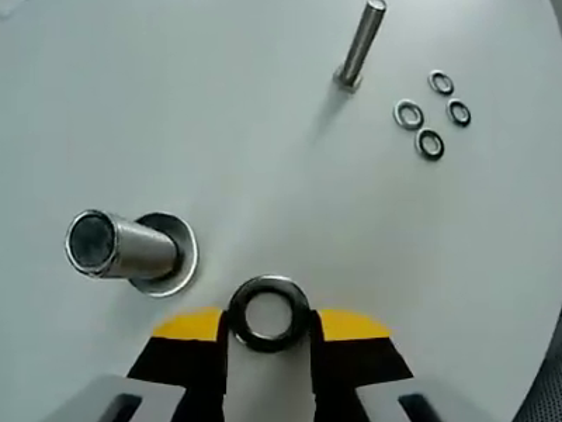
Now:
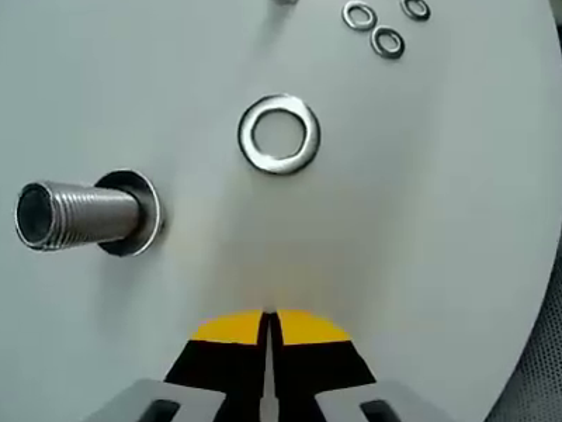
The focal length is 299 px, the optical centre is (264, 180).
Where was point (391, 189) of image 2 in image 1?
[407, 280]
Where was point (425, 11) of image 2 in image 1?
[466, 118]
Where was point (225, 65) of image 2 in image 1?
[281, 138]
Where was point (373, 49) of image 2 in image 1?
[415, 149]
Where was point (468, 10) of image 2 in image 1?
[504, 119]
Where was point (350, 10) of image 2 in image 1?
[401, 108]
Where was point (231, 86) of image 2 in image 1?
[283, 160]
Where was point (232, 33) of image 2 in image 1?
[293, 108]
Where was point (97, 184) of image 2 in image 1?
[138, 221]
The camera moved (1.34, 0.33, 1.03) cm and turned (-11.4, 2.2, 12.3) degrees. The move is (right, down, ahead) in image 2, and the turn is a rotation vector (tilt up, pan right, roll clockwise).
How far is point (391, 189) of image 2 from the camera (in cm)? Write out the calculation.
Same point in image 1: (407, 280)
Lens distortion: too large to triangulate
Depth by eye ≈ 12.5 cm
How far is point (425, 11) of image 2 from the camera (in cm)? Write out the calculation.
Same point in image 1: (466, 118)
Lens distortion: too large to triangulate
Depth by eye ≈ 13.4 cm
